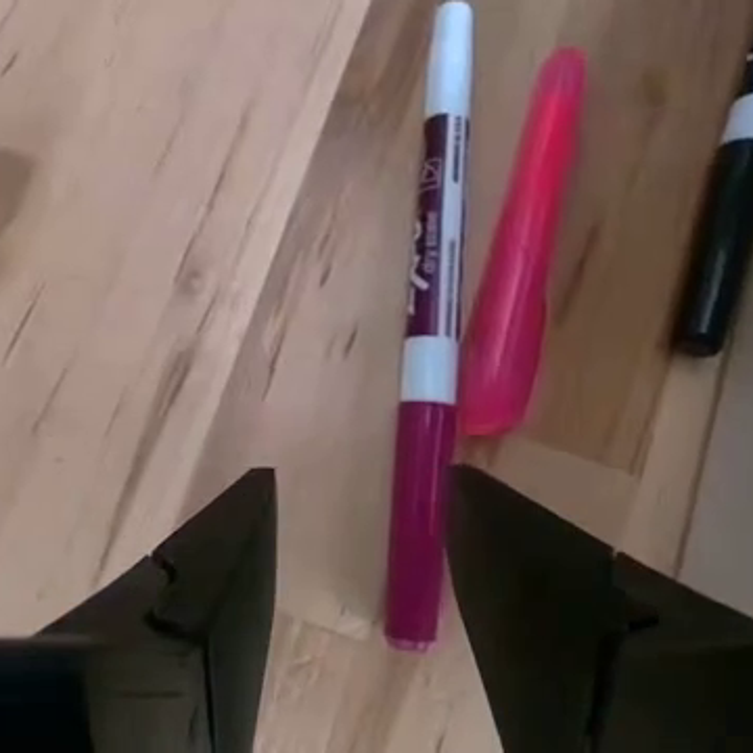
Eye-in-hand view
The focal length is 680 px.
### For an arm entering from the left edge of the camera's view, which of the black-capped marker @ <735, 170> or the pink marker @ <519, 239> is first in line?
the pink marker

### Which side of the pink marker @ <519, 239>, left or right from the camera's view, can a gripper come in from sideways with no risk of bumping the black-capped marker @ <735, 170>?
left

